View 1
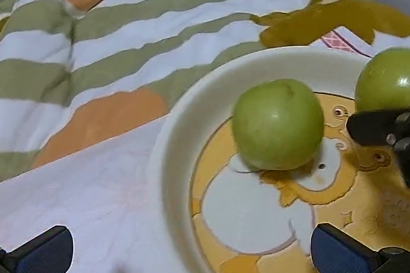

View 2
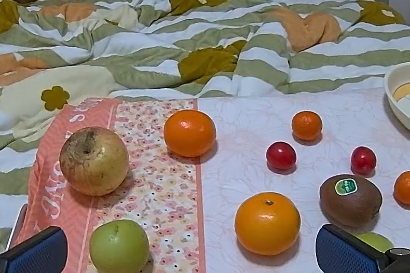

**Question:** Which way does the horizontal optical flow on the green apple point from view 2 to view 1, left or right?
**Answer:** Right.

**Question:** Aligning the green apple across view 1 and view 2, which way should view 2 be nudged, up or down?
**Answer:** Up.

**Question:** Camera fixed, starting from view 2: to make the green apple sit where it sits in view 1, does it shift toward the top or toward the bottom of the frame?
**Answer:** Toward the top.

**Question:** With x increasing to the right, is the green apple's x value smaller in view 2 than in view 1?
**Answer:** Yes.

